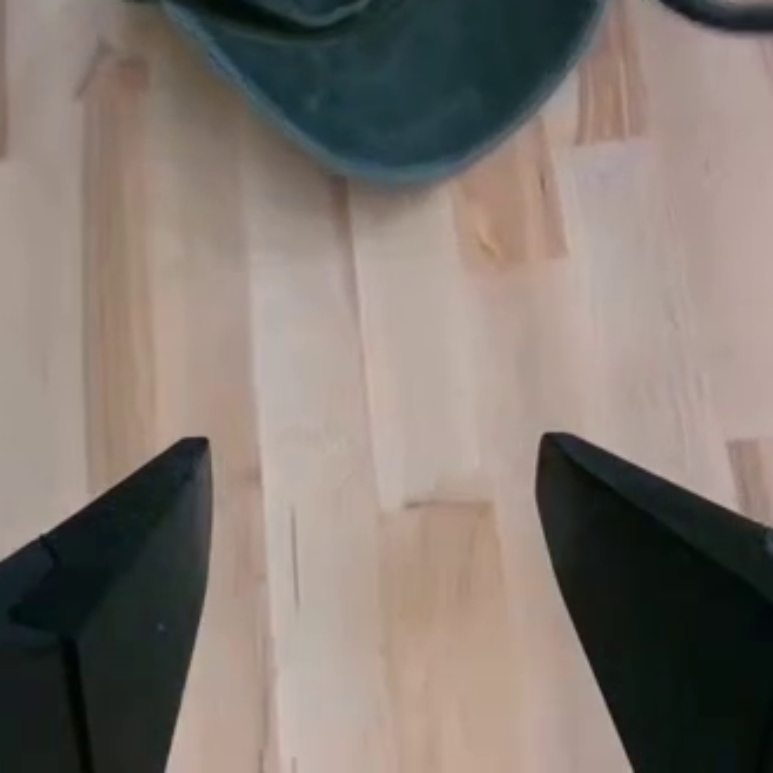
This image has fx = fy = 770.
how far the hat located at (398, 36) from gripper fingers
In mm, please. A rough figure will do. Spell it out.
two hundred seventy-six millimetres

